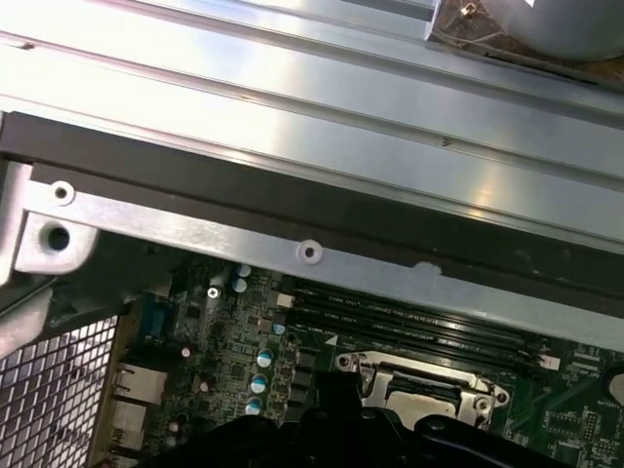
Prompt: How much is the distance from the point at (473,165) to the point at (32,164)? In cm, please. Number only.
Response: 24.0

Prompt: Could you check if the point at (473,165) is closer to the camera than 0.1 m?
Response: No

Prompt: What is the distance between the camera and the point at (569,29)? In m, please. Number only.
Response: 0.226

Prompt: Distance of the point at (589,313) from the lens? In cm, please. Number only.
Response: 7.5

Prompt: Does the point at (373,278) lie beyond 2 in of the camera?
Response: Yes

